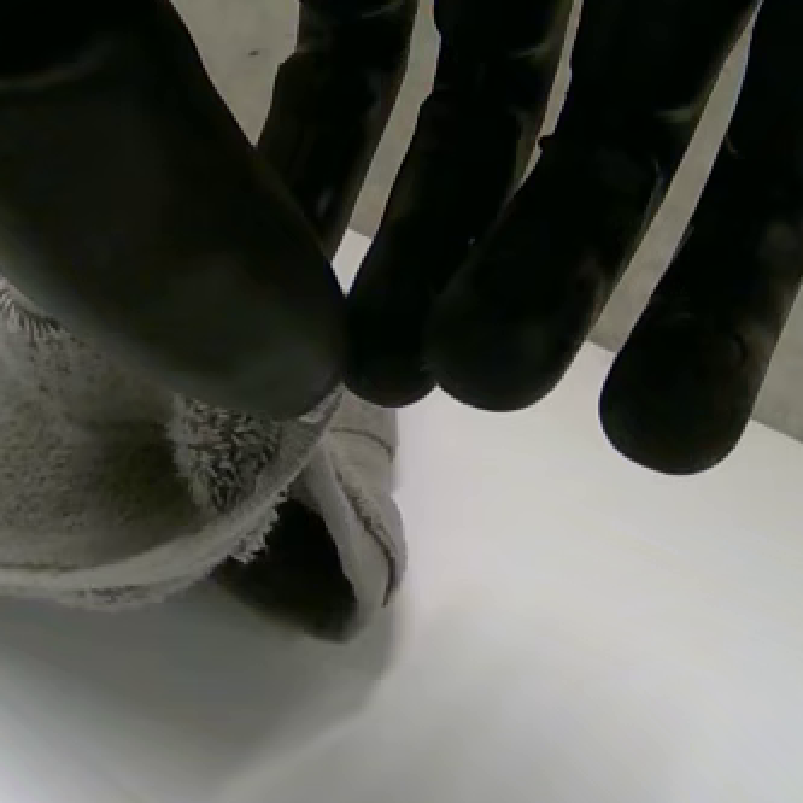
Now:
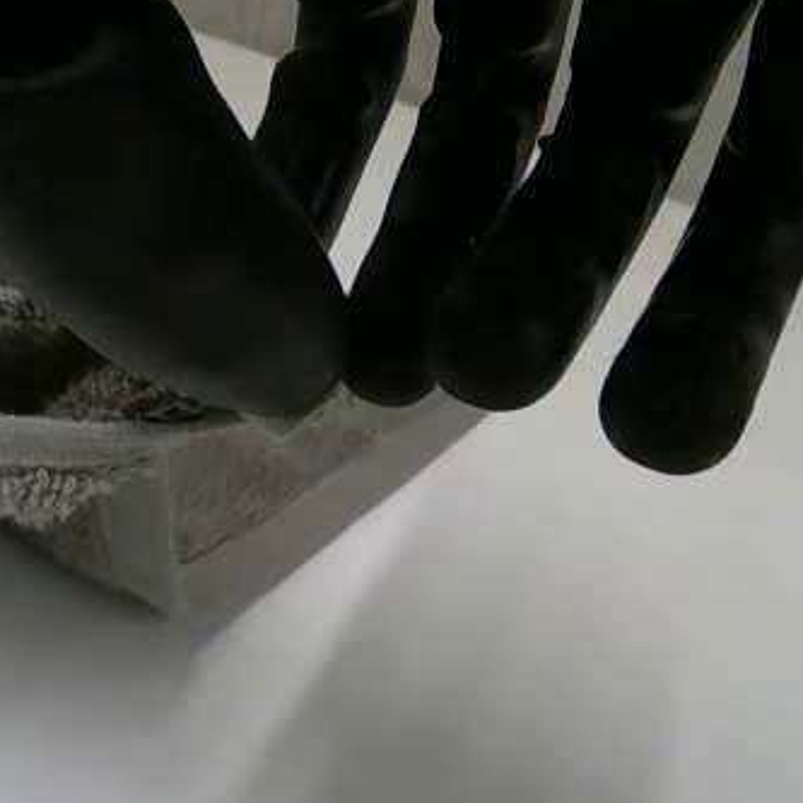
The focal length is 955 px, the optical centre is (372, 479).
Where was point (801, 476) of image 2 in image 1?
out of view
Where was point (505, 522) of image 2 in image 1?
out of view
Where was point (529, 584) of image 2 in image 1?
out of view
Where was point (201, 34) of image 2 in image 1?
hidden
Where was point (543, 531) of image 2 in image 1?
out of view
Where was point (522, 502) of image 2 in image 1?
out of view
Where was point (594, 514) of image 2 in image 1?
out of view
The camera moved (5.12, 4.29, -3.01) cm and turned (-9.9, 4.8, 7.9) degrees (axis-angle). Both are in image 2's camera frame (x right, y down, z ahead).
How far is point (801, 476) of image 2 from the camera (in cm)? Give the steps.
Match in image 1: out of view, so can't triangulate
Depth ~ 42.3 cm
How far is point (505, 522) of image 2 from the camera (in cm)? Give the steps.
Match in image 1: out of view, so can't triangulate
Depth ~ 35.6 cm
